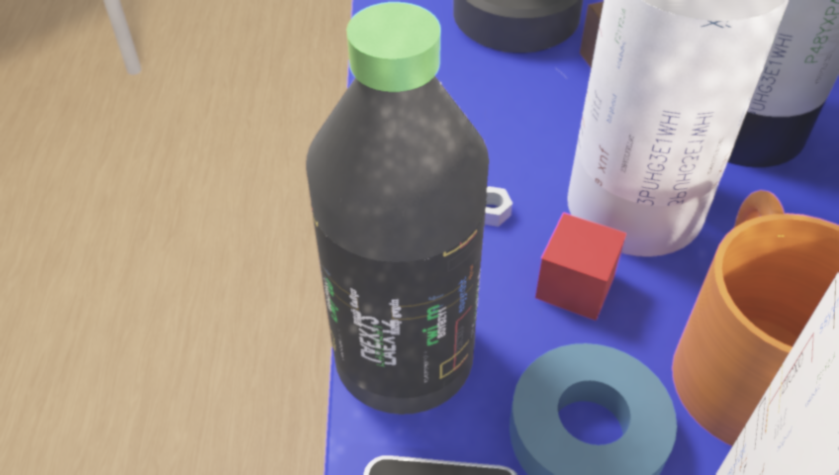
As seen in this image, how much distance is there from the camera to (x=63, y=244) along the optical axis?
1.398 m

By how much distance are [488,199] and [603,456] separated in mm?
168

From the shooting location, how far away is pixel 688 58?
0.357 m

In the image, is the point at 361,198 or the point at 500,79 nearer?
the point at 361,198

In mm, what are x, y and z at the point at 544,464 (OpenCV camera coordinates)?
(53, 96, 358)

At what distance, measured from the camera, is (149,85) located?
1.662 meters

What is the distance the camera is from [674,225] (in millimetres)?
438

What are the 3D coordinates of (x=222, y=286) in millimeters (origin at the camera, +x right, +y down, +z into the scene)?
(-313, 78, 1341)

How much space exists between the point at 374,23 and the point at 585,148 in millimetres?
191

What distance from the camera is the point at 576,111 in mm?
531

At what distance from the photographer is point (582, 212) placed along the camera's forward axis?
1.508 ft

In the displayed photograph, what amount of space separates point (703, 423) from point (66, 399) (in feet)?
3.447

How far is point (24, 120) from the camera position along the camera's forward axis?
159.7cm

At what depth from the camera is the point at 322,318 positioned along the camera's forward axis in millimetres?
1301

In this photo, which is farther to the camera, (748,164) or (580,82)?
(580,82)

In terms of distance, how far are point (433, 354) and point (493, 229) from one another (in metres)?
0.125

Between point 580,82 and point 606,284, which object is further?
point 580,82

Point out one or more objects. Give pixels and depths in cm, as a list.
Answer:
- nut (500, 201): 47.5 cm
